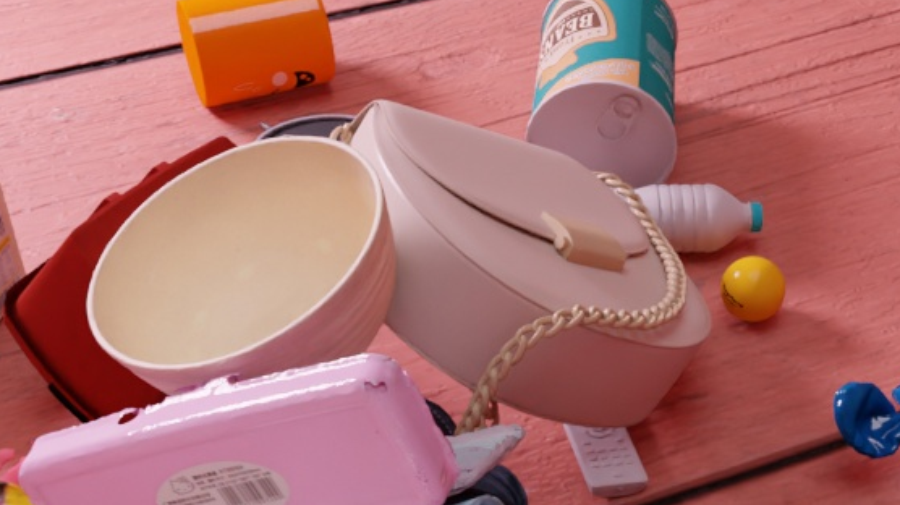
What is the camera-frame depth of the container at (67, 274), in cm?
85.6
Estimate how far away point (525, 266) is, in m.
0.778
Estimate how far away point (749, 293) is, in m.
0.895
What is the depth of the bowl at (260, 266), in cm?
71.9
